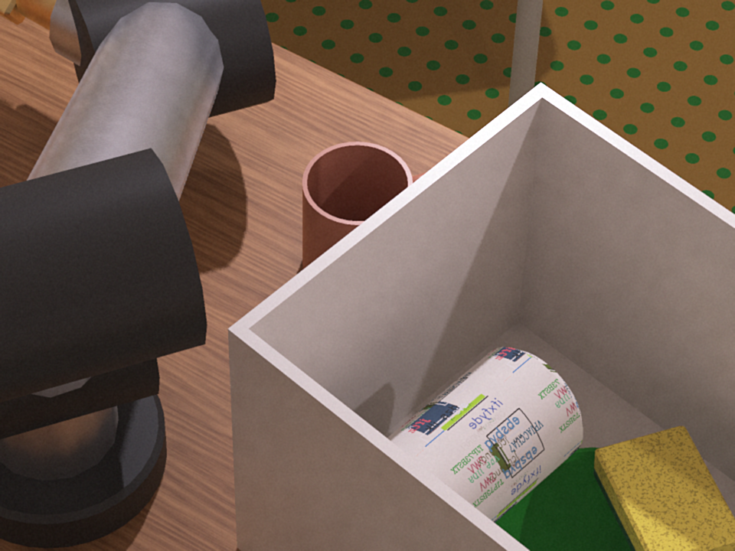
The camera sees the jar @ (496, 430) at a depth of 1.41 m.
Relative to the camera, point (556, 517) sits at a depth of 1.51 m.
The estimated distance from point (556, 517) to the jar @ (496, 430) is 0.12 m.
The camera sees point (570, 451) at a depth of 1.45 m.
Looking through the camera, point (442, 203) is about 1.43 m away.
